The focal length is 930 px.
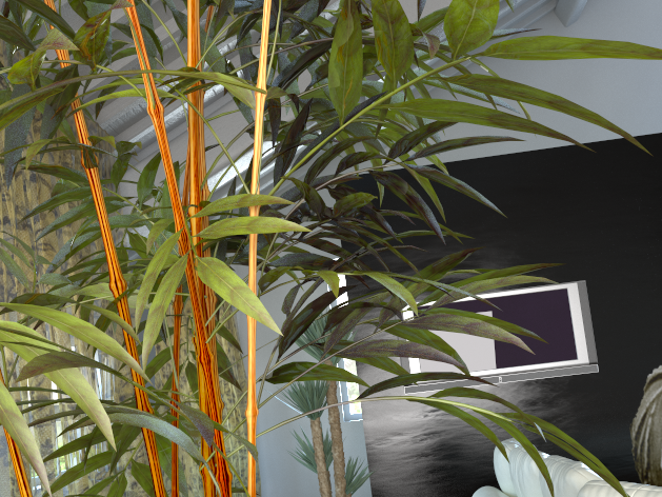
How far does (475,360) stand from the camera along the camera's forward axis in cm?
652

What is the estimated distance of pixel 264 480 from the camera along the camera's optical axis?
8.18m

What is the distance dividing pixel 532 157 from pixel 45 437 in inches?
271

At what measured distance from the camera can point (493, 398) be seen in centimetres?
101

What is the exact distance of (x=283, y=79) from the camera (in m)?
1.18

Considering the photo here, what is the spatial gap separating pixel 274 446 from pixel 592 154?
369 centimetres

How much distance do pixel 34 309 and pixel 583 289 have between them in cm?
606

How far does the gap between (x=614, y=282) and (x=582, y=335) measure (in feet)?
1.45

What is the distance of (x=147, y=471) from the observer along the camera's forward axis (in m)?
1.34

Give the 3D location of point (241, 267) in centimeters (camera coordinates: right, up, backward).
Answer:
(-82, -18, -848)

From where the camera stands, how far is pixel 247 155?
5320 millimetres

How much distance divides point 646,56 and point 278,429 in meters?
7.90

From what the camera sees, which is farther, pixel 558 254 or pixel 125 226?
pixel 558 254

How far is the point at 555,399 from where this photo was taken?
21.3ft

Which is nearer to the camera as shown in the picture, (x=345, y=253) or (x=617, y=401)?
(x=345, y=253)

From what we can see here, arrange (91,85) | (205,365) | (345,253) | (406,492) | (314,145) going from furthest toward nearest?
(406,492)
(91,85)
(314,145)
(345,253)
(205,365)

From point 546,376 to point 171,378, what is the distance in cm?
542

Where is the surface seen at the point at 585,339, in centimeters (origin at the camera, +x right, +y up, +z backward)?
(176, -63, -649)

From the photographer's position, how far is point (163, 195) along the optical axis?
3.90 ft

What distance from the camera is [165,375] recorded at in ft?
49.0

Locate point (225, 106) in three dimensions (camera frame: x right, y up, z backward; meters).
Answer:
(-0.60, 0.80, -5.30)

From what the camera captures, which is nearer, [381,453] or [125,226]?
[125,226]

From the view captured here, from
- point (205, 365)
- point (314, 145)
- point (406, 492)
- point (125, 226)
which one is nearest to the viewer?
point (205, 365)
